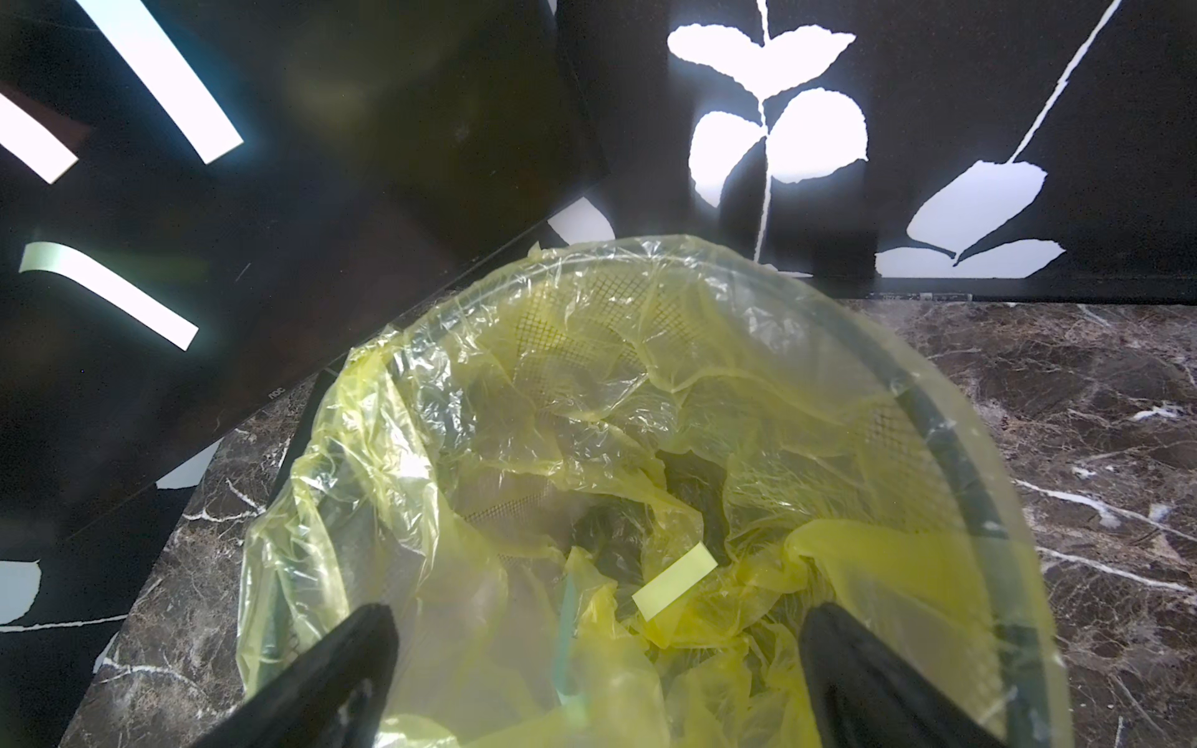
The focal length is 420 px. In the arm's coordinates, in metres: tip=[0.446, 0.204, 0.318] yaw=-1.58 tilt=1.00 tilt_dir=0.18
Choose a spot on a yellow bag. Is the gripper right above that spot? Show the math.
Yellow bag: pixel (638, 401)
Spot straight below the gripper: (695, 634)
Gap right in the picture: about -0.010 m
Gap up in the picture: about 0.118 m
Picture right, in the arm's axes = (cos(yaw), sin(yaw)) = (cos(-1.58), sin(-1.58)) = (-0.009, -1.000)
Picture up, in the arm's axes = (-sin(yaw), cos(yaw)) = (1.000, -0.009)
Move = gap right * picture right + gap up * picture up = -0.010 * (-0.009, -1.000) + 0.118 * (1.000, -0.009) = (0.118, 0.009) m
Goal = tip + move = (0.446, 0.204) + (0.118, 0.009) = (0.564, 0.213) m
Length of the move = sqrt(0.118^2 + 0.009^2) = 0.118 m
Lined up (within 0.02 m)? 0.118 >= 0.02, so no
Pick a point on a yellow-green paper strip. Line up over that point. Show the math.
Yellow-green paper strip: pixel (692, 567)
Spot straight below the gripper: (695, 634)
Gap right in the picture: about 0.004 m
Gap up in the picture: about 0.041 m
Picture right, in the arm's axes = (cos(yaw), sin(yaw)) = (cos(-1.58), sin(-1.58)) = (-0.009, -1.000)
Picture up, in the arm's axes = (-sin(yaw), cos(yaw)) = (1.000, -0.009)
Move = gap right * picture right + gap up * picture up = 0.004 * (-0.009, -1.000) + 0.041 * (1.000, -0.009) = (0.041, -0.004) m
Goal = tip + move = (0.446, 0.204) + (0.041, -0.004) = (0.487, 0.200) m
Length of the move = sqrt(0.041^2 + (-0.004)^2) = 0.041 m
Lined up before the move (within 0.02 m)? 0.041 >= 0.02, so no
